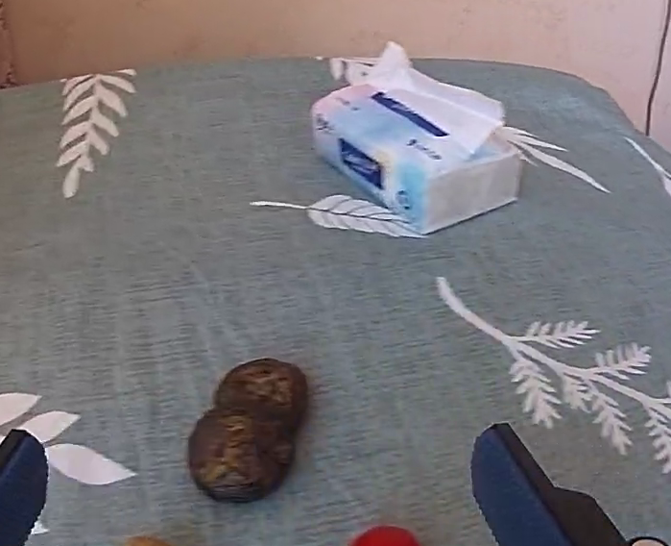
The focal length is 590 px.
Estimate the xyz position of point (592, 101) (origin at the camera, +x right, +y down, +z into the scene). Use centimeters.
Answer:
(26.6, -17.1, 54.6)

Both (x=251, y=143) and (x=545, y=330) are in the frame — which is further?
(x=251, y=143)

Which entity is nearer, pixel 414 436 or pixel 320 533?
pixel 320 533

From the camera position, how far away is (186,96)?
46.8 cm

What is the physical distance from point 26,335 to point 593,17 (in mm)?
1376

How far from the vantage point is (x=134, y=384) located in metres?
0.262

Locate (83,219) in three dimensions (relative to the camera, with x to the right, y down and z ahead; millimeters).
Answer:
(-162, -35, 358)

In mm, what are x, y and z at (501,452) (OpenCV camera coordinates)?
(31, 32, 102)

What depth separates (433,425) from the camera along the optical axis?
25.9 centimetres

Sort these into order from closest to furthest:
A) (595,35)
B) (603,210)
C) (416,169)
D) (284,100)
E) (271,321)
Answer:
(271,321), (416,169), (603,210), (284,100), (595,35)

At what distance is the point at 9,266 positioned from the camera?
12.35 inches

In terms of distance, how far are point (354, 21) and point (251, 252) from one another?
91.7cm

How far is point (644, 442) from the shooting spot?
25.3 centimetres

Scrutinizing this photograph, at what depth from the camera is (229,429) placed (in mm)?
214

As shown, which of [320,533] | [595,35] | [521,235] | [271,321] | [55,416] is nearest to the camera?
[320,533]

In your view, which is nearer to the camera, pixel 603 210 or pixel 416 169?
pixel 416 169

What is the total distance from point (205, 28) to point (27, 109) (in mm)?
688

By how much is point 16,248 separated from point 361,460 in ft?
0.805

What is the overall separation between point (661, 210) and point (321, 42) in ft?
2.836

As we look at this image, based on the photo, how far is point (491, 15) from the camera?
3.828 feet

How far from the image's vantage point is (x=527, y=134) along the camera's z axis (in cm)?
49.3

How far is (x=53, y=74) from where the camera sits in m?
1.017

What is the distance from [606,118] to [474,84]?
13.8 centimetres
